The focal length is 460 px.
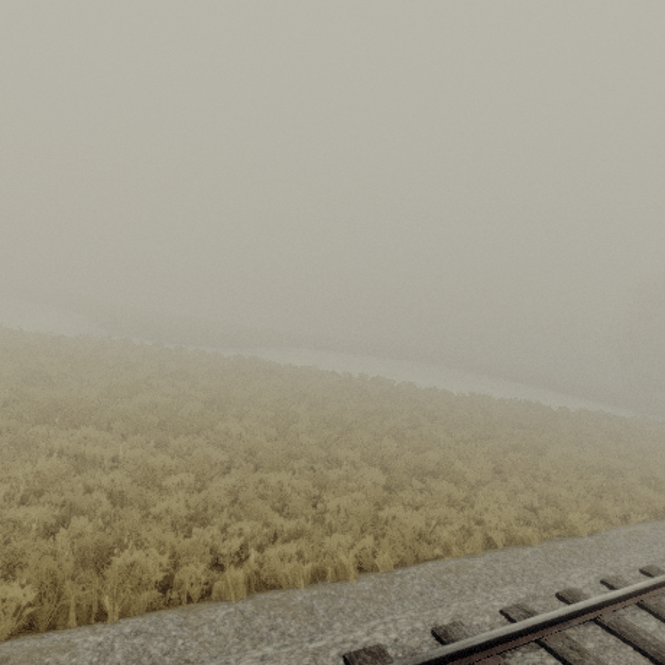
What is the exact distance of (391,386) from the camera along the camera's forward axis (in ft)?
85.4

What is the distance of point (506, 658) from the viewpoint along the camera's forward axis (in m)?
4.25

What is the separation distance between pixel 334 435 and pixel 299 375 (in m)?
10.3

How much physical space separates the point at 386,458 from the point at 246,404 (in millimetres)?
6009

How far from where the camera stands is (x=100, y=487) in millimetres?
8281

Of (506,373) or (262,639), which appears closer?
(262,639)

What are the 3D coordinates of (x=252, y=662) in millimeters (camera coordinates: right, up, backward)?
(-714, -2975, -3929)

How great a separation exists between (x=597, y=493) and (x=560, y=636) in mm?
8561

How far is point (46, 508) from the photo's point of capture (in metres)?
6.85

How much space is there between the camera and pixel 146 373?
1741 cm

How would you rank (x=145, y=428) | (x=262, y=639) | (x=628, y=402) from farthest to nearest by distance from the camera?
1. (x=628, y=402)
2. (x=145, y=428)
3. (x=262, y=639)

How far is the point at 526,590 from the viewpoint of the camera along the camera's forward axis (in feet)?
18.4

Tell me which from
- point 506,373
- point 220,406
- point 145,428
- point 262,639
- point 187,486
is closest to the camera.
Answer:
point 262,639

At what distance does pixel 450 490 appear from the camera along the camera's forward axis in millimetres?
9395

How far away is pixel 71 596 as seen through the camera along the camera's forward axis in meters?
4.82

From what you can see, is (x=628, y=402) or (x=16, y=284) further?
(x=16, y=284)

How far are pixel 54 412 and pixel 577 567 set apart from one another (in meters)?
11.5

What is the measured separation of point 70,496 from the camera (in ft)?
23.7

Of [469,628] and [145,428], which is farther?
[145,428]

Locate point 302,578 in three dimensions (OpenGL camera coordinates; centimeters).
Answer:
(-38, -324, -578)

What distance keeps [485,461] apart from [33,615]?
1097 centimetres
